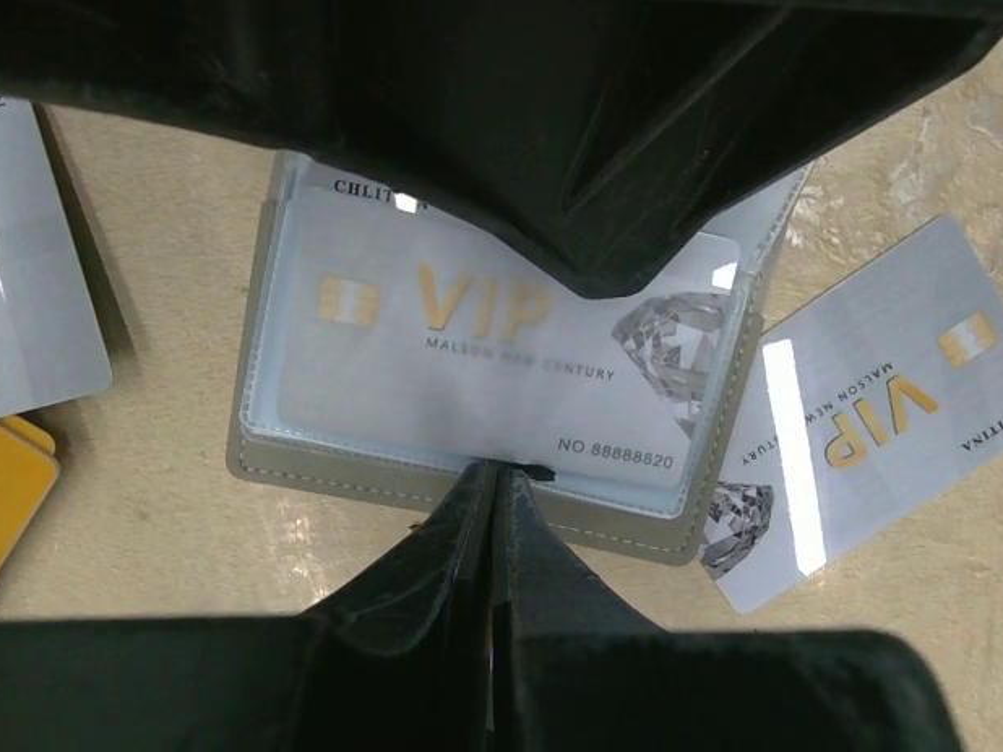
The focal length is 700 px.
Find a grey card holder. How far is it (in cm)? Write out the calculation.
Position in the image: (429, 361)
Edge pixels: (252, 273), (748, 371)
Size in pixels = √((748 - 252)² + (371 - 273)²) = 506 px
Real size ≈ 10.6 cm
Distance from the camera = focal length × real size / size in pixels = 700 × 10.6 / 506 = 14.7 cm
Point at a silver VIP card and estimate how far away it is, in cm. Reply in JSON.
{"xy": [898, 382], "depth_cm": 15.3}
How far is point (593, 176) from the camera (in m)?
0.089
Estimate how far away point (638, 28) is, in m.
0.071
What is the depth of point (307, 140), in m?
0.064
